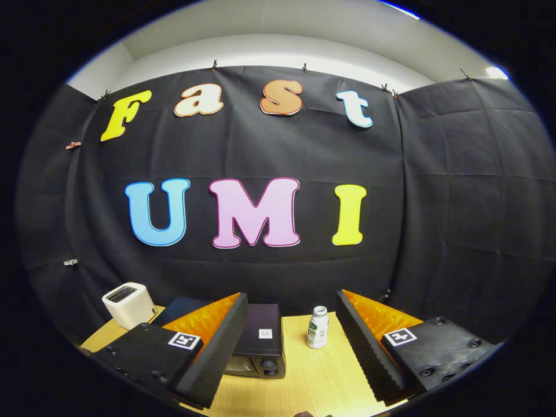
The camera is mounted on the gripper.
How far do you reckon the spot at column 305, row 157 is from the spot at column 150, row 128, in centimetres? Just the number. 81.4
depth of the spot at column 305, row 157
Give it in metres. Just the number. 0.837
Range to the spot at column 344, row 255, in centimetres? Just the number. 86.8
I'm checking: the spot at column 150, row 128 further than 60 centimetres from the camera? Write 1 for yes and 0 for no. 1
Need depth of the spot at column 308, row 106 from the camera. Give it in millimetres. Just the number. 832
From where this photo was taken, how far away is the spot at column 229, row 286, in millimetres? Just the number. 789
